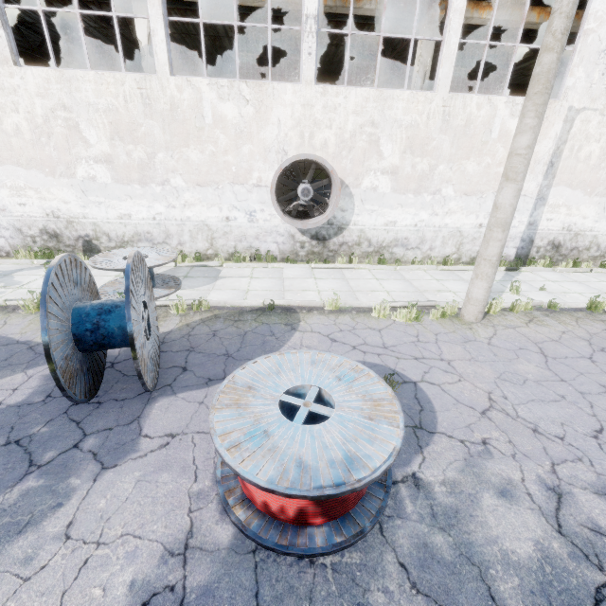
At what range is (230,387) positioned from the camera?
11.7 ft

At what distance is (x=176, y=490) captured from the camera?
3318 millimetres

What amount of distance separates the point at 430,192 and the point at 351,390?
9137 millimetres

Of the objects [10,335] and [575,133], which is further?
[575,133]

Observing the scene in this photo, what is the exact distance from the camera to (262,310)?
7.41m

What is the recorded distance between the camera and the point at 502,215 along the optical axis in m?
6.26

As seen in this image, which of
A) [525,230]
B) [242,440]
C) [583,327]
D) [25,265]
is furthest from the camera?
[525,230]

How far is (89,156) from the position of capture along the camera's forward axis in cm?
923

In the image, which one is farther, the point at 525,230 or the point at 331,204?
the point at 525,230

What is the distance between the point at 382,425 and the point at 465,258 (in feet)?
34.0

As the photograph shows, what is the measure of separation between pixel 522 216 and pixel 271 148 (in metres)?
9.20

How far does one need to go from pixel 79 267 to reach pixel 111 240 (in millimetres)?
6922

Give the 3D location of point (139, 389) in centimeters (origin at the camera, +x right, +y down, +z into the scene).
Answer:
(-255, 135, 472)

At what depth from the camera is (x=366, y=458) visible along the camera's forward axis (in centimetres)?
275

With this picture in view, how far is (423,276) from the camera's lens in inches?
402

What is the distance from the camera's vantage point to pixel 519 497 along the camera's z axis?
133 inches

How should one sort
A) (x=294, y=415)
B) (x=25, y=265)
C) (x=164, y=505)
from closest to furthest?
(x=164, y=505) < (x=294, y=415) < (x=25, y=265)

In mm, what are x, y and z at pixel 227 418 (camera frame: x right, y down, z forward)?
(-772, 1190, 3107)

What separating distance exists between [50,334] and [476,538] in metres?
5.01

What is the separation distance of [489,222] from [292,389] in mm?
5776

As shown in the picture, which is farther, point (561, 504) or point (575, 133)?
point (575, 133)

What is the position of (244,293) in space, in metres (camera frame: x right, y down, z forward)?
(-1.59, -0.27, 8.26)

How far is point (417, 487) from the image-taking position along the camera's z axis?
3451mm
